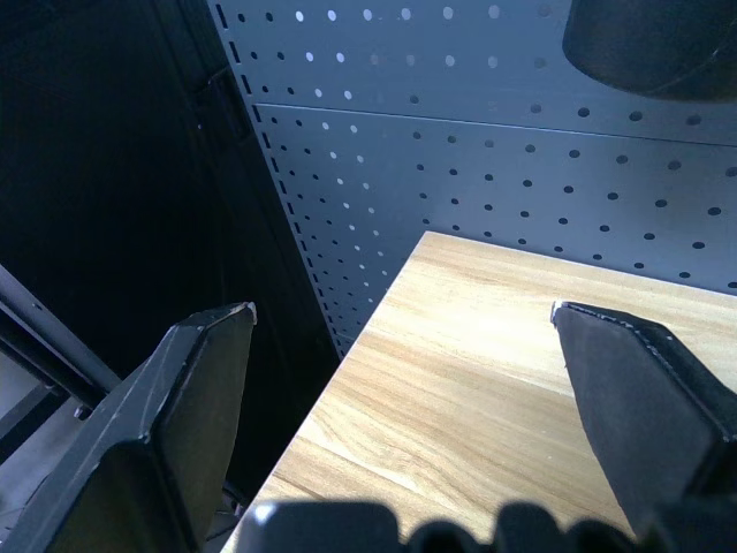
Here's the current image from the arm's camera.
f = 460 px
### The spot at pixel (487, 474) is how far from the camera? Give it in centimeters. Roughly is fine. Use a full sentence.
The spot at pixel (487, 474) sits 23cm from the camera.

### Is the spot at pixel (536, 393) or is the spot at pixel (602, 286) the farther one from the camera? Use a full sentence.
Measured from the camera, the farther of the spot at pixel (536, 393) and the spot at pixel (602, 286) is the spot at pixel (602, 286).

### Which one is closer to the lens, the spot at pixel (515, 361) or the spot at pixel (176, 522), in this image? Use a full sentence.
Out of the spot at pixel (515, 361) and the spot at pixel (176, 522), closest to the camera is the spot at pixel (176, 522).

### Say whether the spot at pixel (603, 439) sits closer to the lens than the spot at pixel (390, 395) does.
yep

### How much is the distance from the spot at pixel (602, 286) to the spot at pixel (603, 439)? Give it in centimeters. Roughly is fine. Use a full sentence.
The estimated distance from the spot at pixel (603, 439) to the spot at pixel (602, 286) is 24cm.

